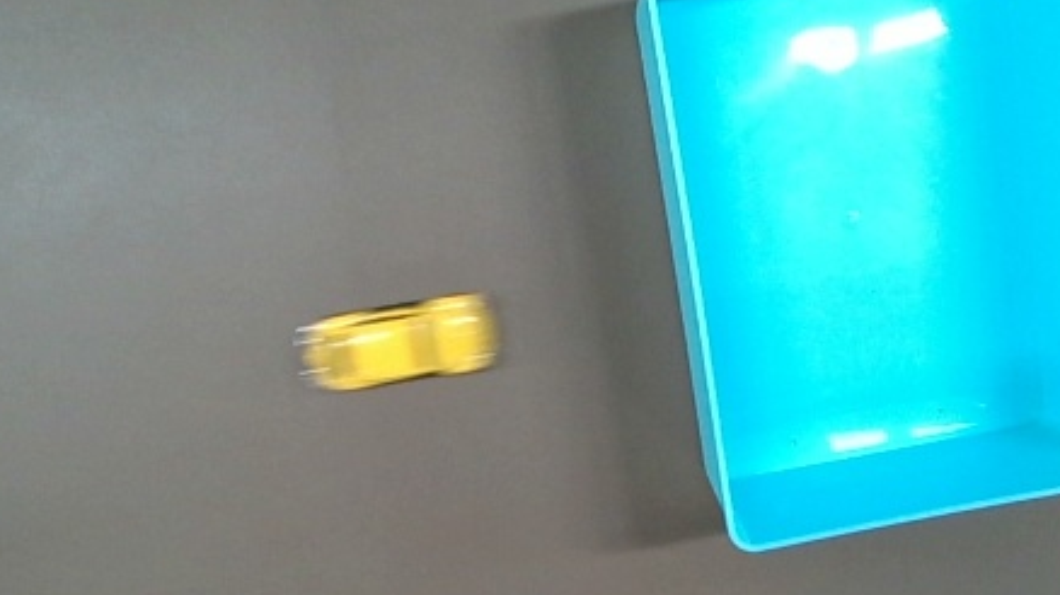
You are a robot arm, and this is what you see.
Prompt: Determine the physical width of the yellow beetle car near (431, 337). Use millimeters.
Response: About 46 mm across.

